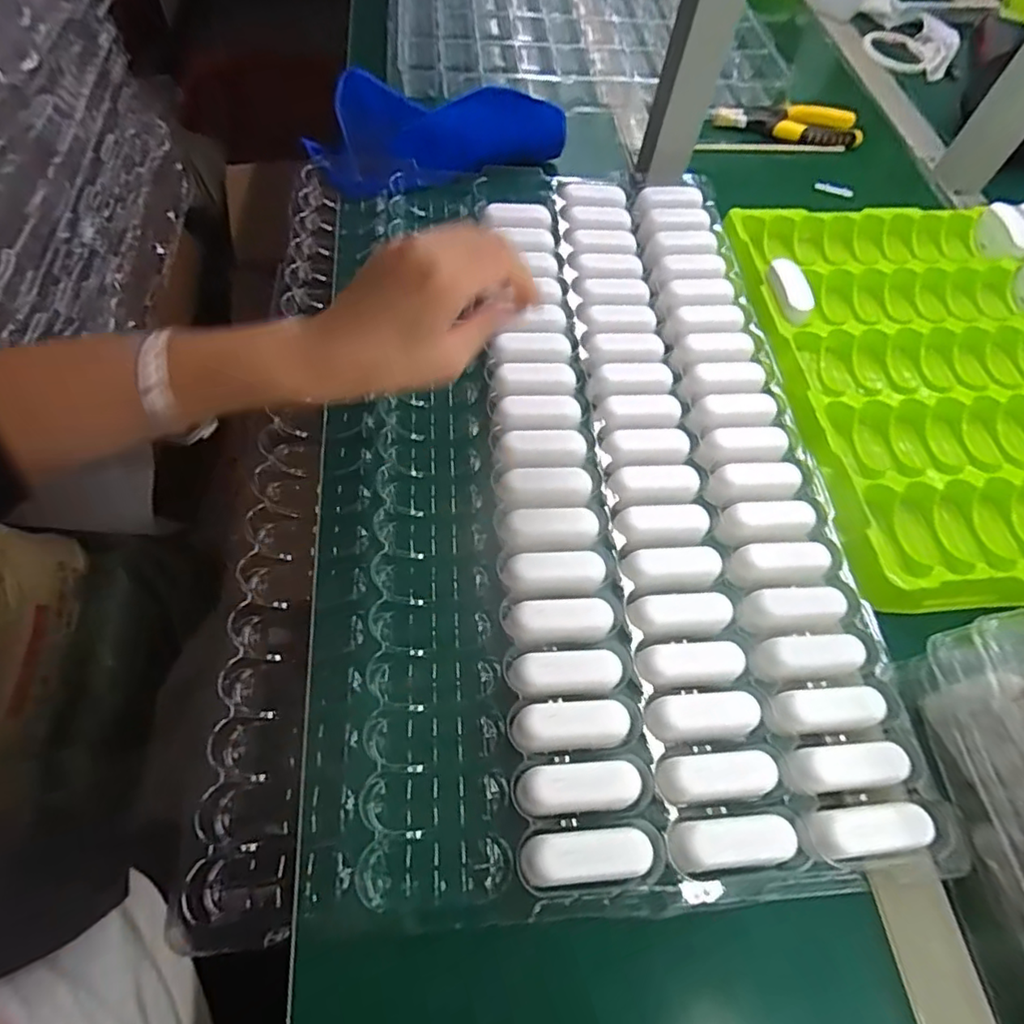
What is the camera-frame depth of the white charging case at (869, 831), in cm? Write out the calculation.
Edge pixels: (807, 840), (934, 824)
Actual size across the view ~ 6.6 cm
Size in the image = sqrt((934 - 807)**2 + (840 - 824)**2) = 128 px
Focal length ~ 580 px
Depth = focal length * actual size / size in the image = 580 * 6.6 / 128 = 29.9 cm
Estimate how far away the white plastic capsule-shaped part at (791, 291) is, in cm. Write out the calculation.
Edge pixels: (777, 258), (805, 322)
Actual size across the view ~ 5.9 cm
Size in the image = sqrt((805 - 777)**2 + (322 - 258)**2) = 70 px
Depth = focal length * actual size / size in the image = 580 * 5.9 / 70 = 48.9 cm
